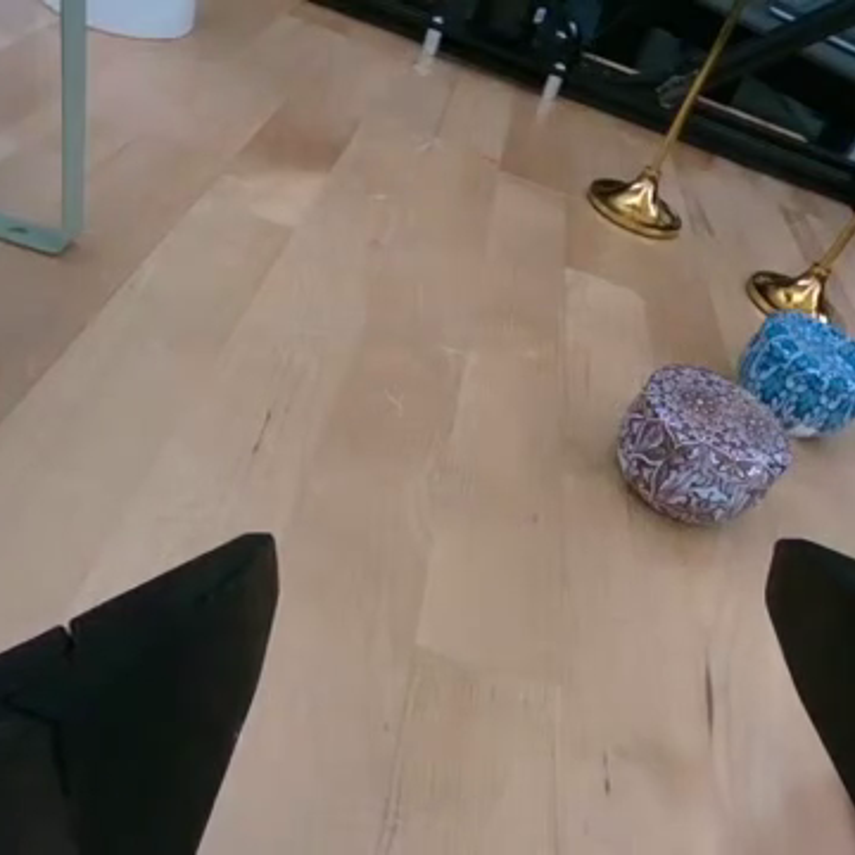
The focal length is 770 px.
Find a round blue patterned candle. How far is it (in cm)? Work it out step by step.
Pixel: (808, 371)
Edge pixels: (763, 327), (854, 418)
Size in the image = √((854 − 763)² + (418 − 327)²) = 129 px
Physical size ≈ 6.2 cm
Depth = focal length × physical size / size in the image = 770 × 6.2 / 129 = 37.0 cm
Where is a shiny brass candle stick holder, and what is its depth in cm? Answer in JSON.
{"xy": [628, 203], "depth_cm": 51.8}
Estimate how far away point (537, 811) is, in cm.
20.6
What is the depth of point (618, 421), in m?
0.35
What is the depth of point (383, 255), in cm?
38.8
